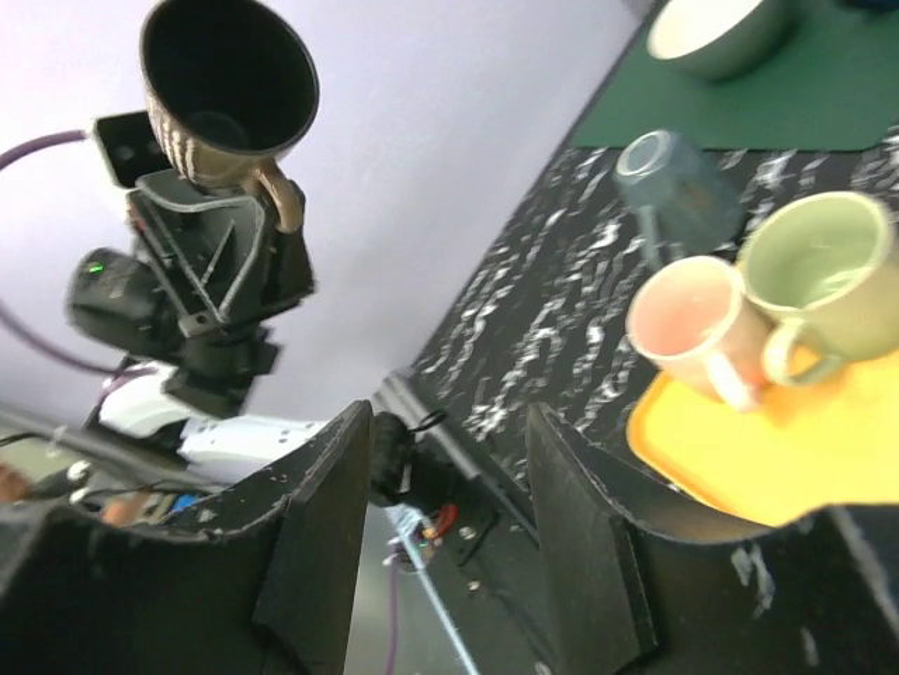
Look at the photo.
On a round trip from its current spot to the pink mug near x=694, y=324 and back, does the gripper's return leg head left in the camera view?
yes
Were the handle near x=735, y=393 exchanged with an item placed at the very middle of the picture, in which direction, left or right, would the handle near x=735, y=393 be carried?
left
